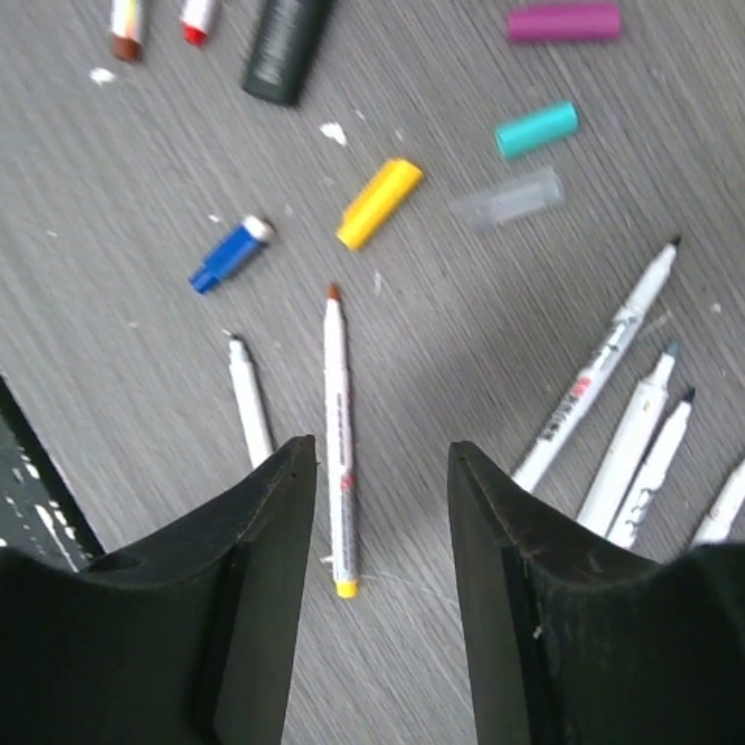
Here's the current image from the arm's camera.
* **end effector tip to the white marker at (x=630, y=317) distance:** 138 mm
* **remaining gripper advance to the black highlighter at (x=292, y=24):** 177 mm
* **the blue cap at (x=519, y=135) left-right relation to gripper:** right
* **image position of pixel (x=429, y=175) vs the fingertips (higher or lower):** higher
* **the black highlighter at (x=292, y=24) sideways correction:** left: 36 mm
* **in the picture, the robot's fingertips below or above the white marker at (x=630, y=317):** below
